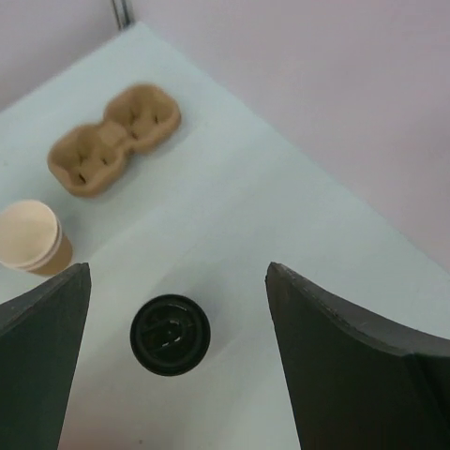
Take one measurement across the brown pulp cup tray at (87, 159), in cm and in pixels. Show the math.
Physical size ≈ 20.9 cm
Opposite edges: (60, 182), (167, 94)
Apparent size = √((167 − 60)² + (182 − 94)²) = 139 px
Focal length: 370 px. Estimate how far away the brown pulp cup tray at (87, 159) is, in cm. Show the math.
Depth = focal length × physical size / apparent size = 370 × 20.9 / 139 = 55.6 cm
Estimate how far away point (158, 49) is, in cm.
68.5
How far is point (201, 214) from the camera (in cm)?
55.5
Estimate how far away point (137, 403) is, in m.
0.463
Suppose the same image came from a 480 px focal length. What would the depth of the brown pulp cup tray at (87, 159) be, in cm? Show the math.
Depth = focal length × physical size / apparent size = 480 × 20.9 / 139 = 72.2 cm
